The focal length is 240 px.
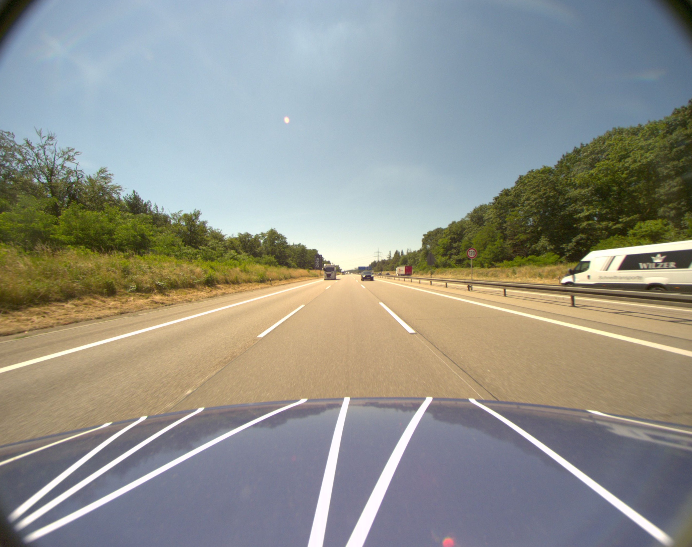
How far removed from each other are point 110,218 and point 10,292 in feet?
66.8

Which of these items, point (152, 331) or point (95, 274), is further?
point (95, 274)

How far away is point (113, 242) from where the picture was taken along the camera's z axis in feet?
76.7

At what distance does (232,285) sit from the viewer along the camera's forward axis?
24.2 meters

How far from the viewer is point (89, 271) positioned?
1205cm

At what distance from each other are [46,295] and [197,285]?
9707 mm

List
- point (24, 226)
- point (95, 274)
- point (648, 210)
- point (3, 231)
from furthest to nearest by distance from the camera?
point (648, 210) → point (24, 226) → point (3, 231) → point (95, 274)

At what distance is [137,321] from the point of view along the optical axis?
9727 millimetres

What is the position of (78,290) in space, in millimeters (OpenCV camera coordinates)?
(-12055, 623, 10912)

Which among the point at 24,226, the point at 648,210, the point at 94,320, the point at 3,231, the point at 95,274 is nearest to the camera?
the point at 94,320

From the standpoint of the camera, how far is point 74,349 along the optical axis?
6.04 meters

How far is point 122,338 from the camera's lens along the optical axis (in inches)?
276

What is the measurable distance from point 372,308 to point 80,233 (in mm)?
26654

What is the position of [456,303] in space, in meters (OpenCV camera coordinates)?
(5.27, 1.29, 11.76)

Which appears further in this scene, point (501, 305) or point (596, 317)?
point (501, 305)

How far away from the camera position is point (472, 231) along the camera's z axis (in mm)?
79016

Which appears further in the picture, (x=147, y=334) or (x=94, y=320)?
(x=94, y=320)

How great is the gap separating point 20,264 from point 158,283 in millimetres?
5456

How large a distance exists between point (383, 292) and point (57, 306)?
17092 mm

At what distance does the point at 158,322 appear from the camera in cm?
936

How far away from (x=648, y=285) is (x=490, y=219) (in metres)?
67.7

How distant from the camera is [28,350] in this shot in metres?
6.04

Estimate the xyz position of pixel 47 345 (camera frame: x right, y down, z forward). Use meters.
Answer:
(-8.00, 1.84, 6.49)
